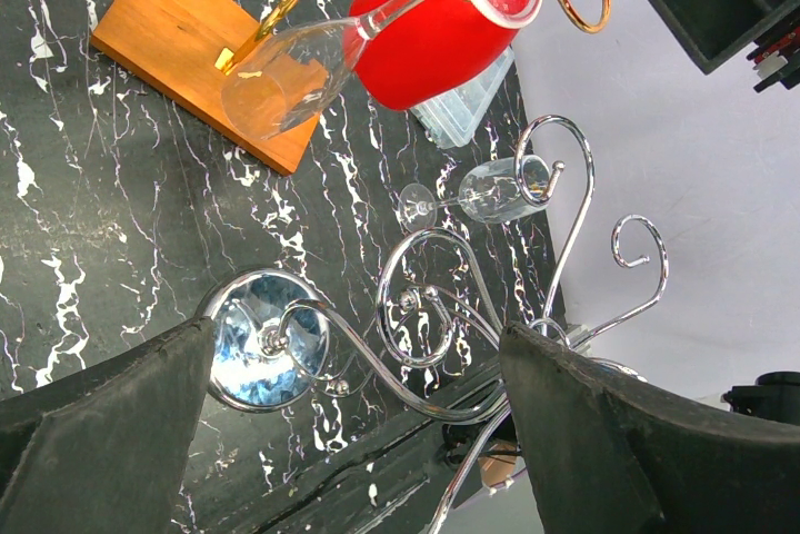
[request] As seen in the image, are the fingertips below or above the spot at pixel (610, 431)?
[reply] above
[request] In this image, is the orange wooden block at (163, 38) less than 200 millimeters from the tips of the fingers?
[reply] no
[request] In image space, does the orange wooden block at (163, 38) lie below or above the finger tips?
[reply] above
